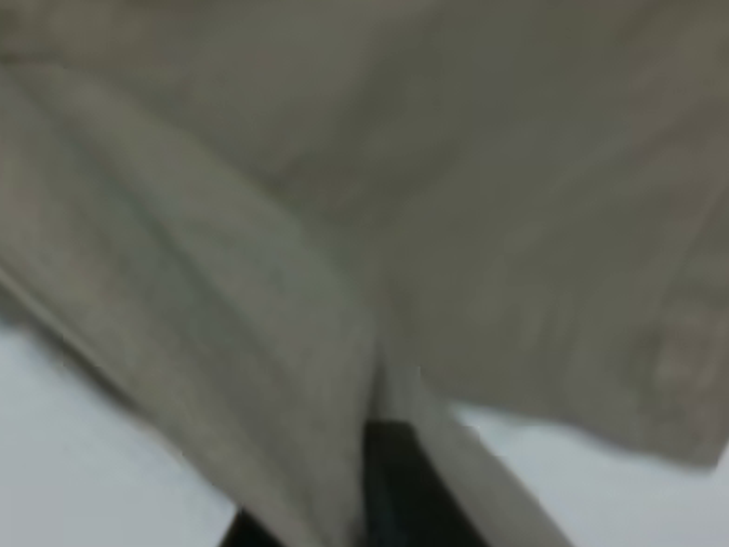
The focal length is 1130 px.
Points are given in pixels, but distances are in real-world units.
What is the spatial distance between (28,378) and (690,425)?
0.639 ft

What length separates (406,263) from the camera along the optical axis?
0.32m

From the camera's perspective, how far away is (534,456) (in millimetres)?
355

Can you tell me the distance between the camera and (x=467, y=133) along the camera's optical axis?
0.32 meters

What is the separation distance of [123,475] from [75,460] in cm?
1.5

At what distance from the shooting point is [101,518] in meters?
0.34

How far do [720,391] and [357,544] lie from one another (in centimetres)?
26.9

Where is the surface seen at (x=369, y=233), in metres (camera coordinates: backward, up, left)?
(-0.321, 0.011, -0.001)

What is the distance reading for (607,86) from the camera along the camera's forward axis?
1.083ft

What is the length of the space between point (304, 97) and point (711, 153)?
121mm

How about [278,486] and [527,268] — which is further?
[527,268]

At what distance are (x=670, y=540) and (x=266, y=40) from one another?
0.20m

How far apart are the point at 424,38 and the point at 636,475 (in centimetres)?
15.2

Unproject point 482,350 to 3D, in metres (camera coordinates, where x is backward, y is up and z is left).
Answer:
(-0.328, -0.022, -0.034)

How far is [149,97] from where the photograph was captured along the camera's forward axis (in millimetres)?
301

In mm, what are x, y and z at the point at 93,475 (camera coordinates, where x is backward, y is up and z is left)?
(-333, -59, 80)

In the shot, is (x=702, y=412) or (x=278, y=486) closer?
(x=278, y=486)

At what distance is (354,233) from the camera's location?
0.32 m

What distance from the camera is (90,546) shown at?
1.104ft

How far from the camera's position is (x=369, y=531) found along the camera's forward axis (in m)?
0.10
